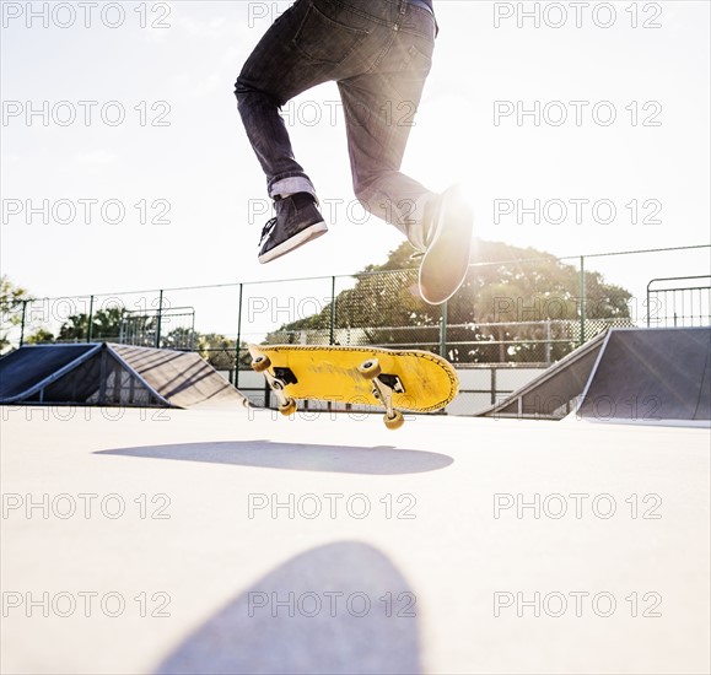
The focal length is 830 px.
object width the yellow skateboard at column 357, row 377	0.16 m
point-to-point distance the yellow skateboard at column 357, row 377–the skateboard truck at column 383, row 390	0.19 m
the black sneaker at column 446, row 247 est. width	0.10 m
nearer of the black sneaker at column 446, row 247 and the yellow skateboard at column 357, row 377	the black sneaker
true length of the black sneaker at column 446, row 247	0.26 m
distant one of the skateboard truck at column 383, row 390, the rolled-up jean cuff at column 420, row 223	the skateboard truck
